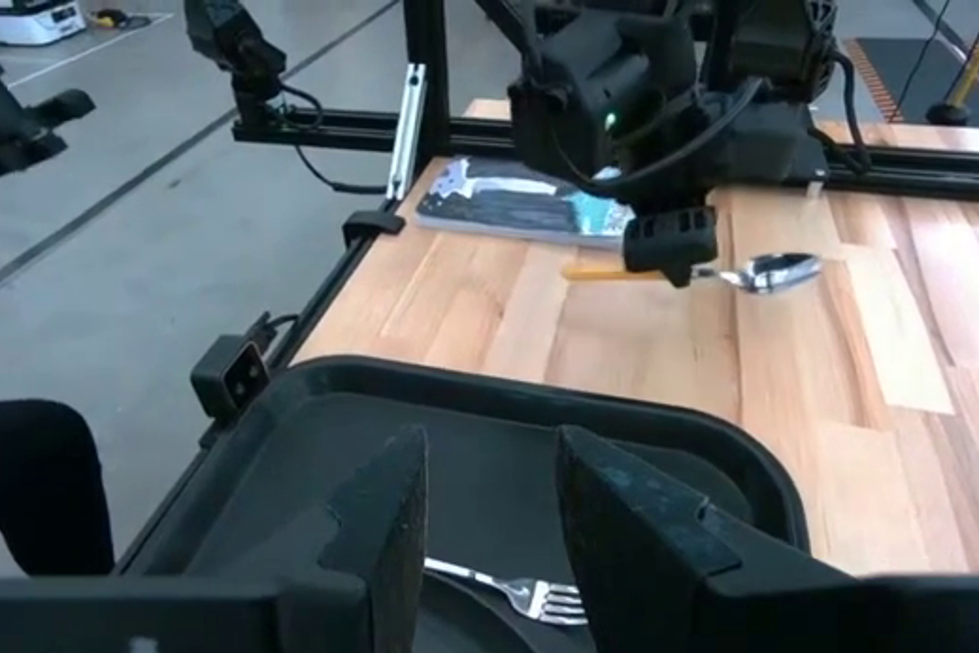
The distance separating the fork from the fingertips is twenty-five centimetres.
